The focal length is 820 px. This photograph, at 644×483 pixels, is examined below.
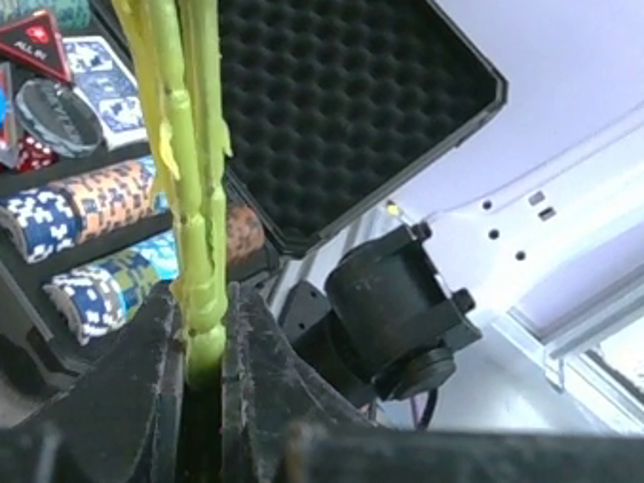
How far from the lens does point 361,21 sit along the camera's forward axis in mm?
633

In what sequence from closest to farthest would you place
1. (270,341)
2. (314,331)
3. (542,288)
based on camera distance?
1. (270,341)
2. (314,331)
3. (542,288)

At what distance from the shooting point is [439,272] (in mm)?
477

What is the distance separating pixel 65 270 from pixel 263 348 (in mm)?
337

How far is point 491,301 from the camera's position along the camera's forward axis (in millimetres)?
472

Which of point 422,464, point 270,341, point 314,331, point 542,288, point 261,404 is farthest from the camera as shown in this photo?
point 542,288

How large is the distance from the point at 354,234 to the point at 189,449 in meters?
0.650

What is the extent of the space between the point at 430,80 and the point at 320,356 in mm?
234

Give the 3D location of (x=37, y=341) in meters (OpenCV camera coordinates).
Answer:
(-0.143, 0.050, 0.398)

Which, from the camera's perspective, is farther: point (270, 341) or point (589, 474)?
point (270, 341)

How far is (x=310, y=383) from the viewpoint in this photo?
0.325 ft

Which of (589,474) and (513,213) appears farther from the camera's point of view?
(513,213)

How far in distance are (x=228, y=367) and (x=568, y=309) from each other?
0.796 meters

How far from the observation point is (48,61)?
49.7cm

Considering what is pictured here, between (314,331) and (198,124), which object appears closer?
(198,124)

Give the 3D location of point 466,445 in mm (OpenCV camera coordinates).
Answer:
(6, 8, 35)

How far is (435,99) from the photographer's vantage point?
0.622 meters

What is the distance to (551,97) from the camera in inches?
29.14

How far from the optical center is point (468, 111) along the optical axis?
2.037 ft

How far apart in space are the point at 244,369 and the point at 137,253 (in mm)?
361

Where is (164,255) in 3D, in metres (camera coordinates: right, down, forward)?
(-0.091, 0.008, 0.465)

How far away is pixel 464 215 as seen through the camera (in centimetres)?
47.4

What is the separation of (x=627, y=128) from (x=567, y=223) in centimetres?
6.1
